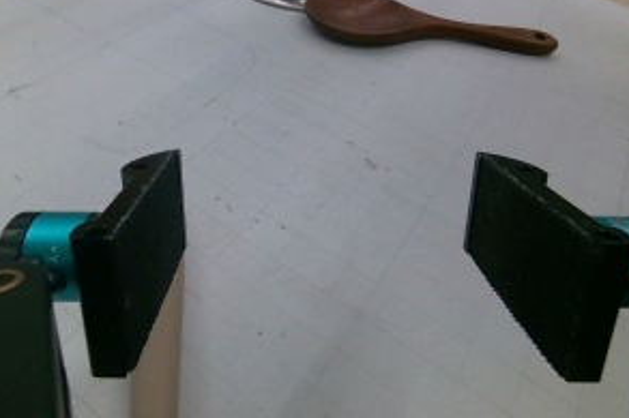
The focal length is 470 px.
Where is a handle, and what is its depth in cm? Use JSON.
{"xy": [529, 41], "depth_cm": 38.5}
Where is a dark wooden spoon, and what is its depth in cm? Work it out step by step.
Position in the image: (361, 18)
Opposite edges: (305, 7), (547, 55)
Size in the image = √((547 - 305)² + (55 - 7)²) = 247 px
Physical size ≈ 20.9 cm
Distance from the camera = focal length · physical size / size in the image = 470 · 20.9 / 247 = 39.8 cm
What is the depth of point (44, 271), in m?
0.067
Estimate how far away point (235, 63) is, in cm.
34.4
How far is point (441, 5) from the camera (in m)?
0.443
